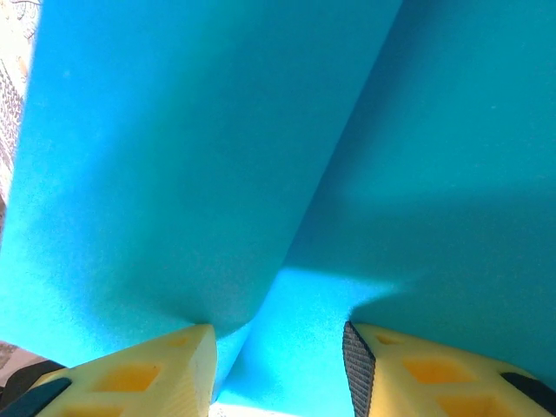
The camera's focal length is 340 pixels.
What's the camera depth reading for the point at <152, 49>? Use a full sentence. The distance from the camera to the point at <152, 49> is 6.8 cm.
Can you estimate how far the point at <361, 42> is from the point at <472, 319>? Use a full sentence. As the crow flies, the point at <472, 319> to the point at <361, 42> is 5.8 cm.
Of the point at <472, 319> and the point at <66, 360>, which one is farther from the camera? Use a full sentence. Between the point at <66, 360> and the point at <472, 319>, the one lying at greater depth is the point at <66, 360>.
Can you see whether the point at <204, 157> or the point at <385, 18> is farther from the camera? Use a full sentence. Between the point at <204, 157> and the point at <385, 18>, the greater distance from the camera belongs to the point at <204, 157>.
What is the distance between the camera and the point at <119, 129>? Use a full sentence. The distance from the camera to the point at <119, 129> is 7.6 cm.
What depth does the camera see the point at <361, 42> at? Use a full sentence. The point at <361, 42> appears at a camera distance of 5.7 cm.
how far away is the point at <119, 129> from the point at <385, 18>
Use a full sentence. The distance separating the point at <385, 18> and the point at <119, 129> is roughly 5.9 cm.
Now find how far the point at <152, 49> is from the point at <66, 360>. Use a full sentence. Between the point at <66, 360> and the point at <152, 49>, the distance is 10.2 cm.
